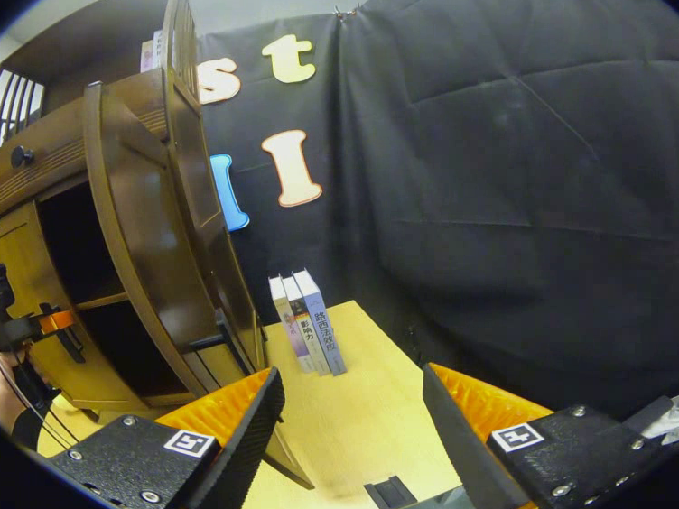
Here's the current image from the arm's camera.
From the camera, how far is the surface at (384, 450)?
36.4 cm.

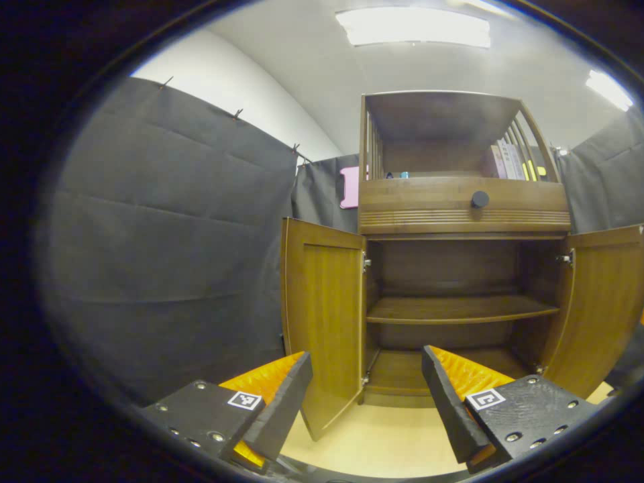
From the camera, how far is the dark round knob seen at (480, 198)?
36.1 cm.

